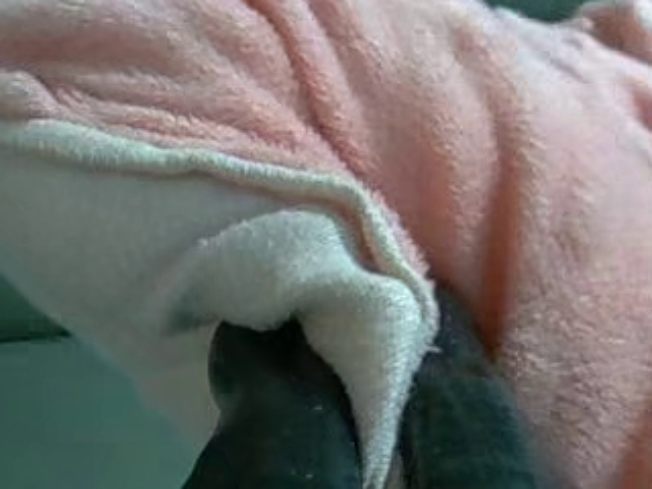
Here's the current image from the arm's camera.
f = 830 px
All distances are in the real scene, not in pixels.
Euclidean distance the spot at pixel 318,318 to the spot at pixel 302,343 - 0.003m
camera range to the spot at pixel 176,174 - 0.096m
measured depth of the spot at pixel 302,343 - 0.079m
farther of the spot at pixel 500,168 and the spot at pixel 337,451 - The spot at pixel 500,168
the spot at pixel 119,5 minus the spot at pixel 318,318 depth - 0.032m
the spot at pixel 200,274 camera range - 0.091m
